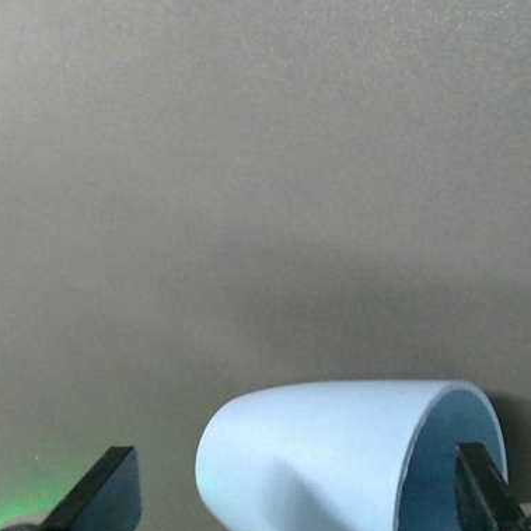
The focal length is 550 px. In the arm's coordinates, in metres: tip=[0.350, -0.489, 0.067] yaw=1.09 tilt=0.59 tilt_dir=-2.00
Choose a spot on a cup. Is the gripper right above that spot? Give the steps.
Cup: pixel (314, 486)
Spot straight below the gripper: (300, 479)
Offset right in the image ≈ 0.005 m
Offset up in the image ≈ -0.001 m
Image right, in the arm's axes = (cos(yaw), sin(yaw)) = (cos(1.09), sin(1.09)) = (0.462, 0.887)
Image up, in the arm's axes = (-sin(yaw), cos(yaw)) = (-0.887, 0.462)
Move = offset right * image right + offset up * image up = 0.005 * (0.462, 0.887) + (-0.001) * (-0.887, 0.462) = (0.003, 0.004) m
Target = tip + move = (0.350, -0.489) + (0.003, 0.004) = (0.353, -0.485) m
Distance to move = sqrt(0.003^2 + 0.004^2) = 0.005 m
Lined up (within 0.02 m)? 0.005 < 0.02, so yes
